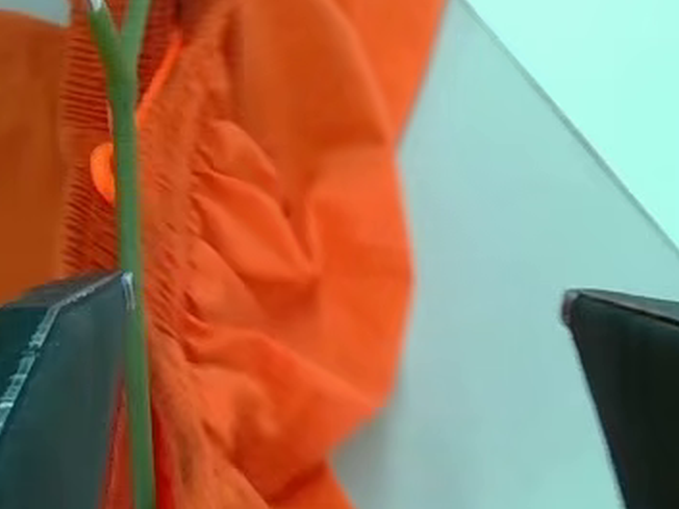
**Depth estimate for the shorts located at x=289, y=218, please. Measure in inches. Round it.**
10

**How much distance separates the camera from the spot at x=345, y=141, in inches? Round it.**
11

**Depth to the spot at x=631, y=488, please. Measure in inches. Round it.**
3

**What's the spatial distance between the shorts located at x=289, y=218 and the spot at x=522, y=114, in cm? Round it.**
18

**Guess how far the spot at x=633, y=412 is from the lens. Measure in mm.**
88

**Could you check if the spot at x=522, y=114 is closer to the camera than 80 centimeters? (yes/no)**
Yes.

